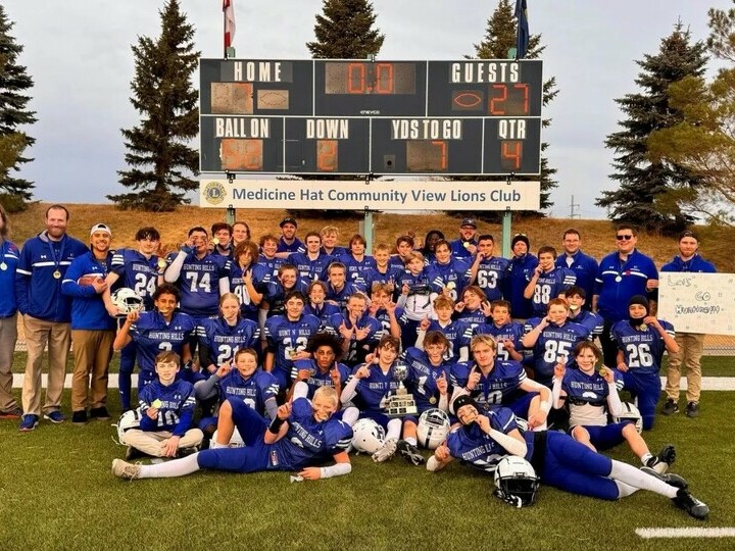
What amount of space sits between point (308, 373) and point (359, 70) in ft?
22.0

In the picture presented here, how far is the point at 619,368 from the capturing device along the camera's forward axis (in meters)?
5.52

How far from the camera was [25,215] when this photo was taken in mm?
22319

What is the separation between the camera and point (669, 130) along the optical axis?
16.7m

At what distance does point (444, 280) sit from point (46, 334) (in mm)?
3760

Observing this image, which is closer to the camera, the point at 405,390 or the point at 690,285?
the point at 405,390

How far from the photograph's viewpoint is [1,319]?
5.15m

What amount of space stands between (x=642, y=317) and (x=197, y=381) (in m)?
4.04

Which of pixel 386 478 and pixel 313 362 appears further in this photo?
pixel 313 362

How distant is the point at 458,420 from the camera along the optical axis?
4.36m

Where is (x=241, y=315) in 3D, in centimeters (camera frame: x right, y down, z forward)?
(-120, 38, 560)

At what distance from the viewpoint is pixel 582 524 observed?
3386mm

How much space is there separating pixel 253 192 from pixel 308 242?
453 centimetres

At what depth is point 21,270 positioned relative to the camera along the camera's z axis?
201 inches

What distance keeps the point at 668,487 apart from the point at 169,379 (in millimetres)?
3429

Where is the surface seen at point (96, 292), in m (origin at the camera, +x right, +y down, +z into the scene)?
(-2.34, 0.14, 5.06)

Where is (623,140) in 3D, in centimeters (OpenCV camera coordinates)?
(891, -472, 2088)

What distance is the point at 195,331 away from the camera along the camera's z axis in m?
5.17

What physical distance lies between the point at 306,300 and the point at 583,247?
644 inches

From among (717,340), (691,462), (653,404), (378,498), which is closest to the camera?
(378,498)

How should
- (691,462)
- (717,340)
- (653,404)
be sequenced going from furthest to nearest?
(717,340) > (653,404) > (691,462)

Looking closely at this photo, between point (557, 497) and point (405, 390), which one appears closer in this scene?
point (557, 497)

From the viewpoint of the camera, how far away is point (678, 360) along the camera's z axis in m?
6.10
